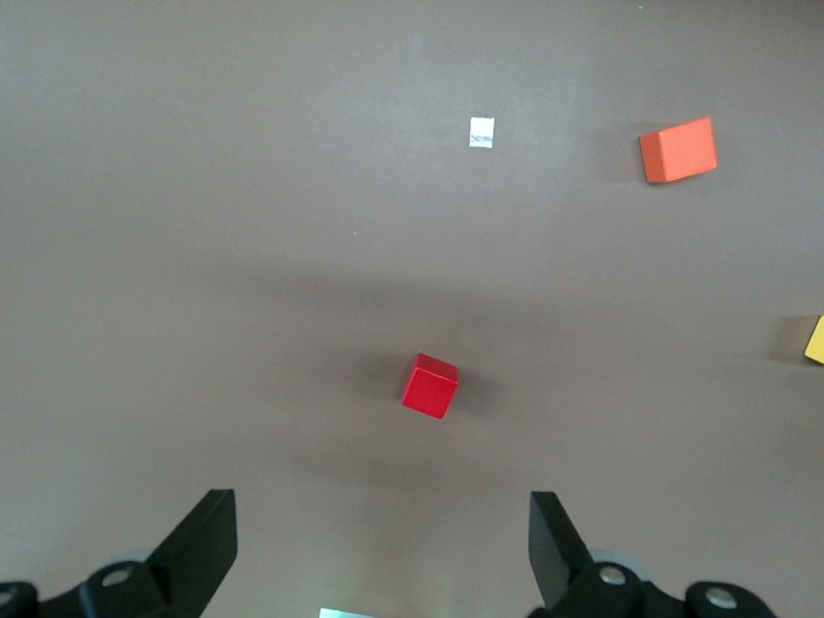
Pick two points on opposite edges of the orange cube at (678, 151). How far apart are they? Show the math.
True span ~ 4.9 cm
Edges: (672, 127), (686, 176)
Apparent span = sqrt((686 - 672)**2 + (176 - 127)**2) = 51 px
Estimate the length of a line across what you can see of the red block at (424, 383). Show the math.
True span ~ 5.1 cm
Edges: (408, 377), (454, 395)
Apparent span = sqrt((454 - 408)**2 + (395 - 377)**2) = 49 px
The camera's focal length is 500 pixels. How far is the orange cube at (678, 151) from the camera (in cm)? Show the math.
Depth = focal length * true span / apparent span = 500 * 4.9 / 51 = 48.0 cm
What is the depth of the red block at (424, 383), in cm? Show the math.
Depth = focal length * true span / apparent span = 500 * 5.1 / 49 = 52.0 cm
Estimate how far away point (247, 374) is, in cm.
59.2
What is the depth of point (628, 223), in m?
0.533
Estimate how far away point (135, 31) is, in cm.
50.2
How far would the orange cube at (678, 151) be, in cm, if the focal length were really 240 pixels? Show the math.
Depth = focal length * true span / apparent span = 240 * 4.9 / 51 = 23.1 cm
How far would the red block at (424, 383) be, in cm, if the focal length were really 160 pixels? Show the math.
Depth = focal length * true span / apparent span = 160 * 5.1 / 49 = 16.7 cm
